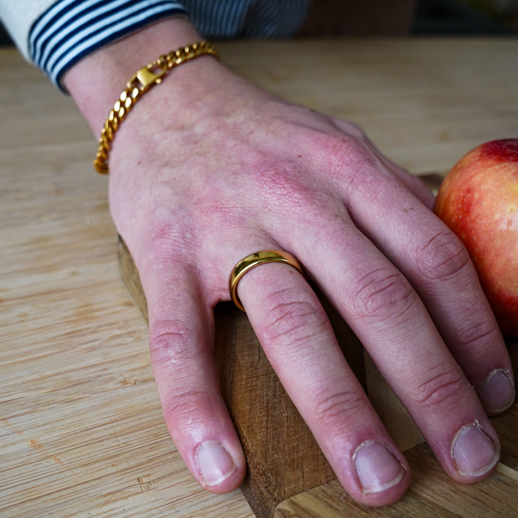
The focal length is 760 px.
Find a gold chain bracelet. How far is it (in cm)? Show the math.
Location: (140, 88)
Edges: (93, 165), (203, 41)
Size in the image = √((203 − 93)² + (165 − 41)²) = 166 px
Physical size ≈ 6.2 cm
Depth = focal length × physical size ÷ size in the image = 760 × 6.2 ÷ 166 = 28.4 cm
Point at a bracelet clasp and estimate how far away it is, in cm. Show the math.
Location: (148, 76)
Edges: (127, 86), (167, 66)
Size in the image = √((167 − 127)² + (86 − 66)²) = 45 px
Physical size ≈ 1.7 cm
Depth = focal length × physical size ÷ size in the image = 760 × 1.7 ÷ 45 = 28.7 cm
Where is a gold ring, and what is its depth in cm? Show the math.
Location: (256, 262)
Edges: (228, 285), (286, 252)
Size in the image = √((286 − 228)² + (285 − 252)²) = 67 px
Physical size ≈ 2.0 cm
Depth = focal length × physical size ÷ size in the image = 760 × 2.0 ÷ 67 = 22.7 cm
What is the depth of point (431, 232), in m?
0.234
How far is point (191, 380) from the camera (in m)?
0.217
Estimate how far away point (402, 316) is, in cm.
21.6
